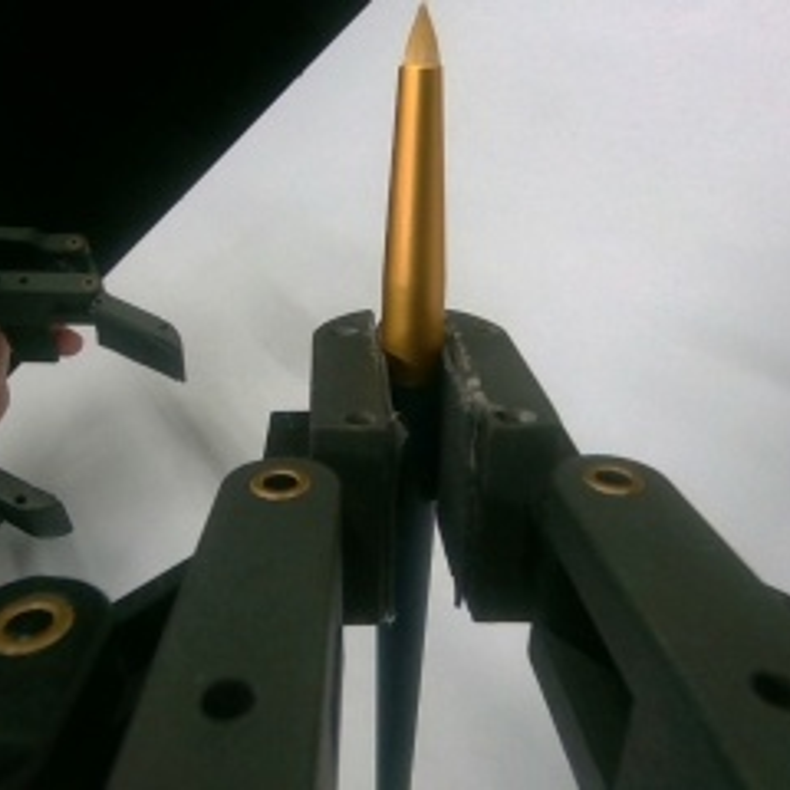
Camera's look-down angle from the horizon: 44°
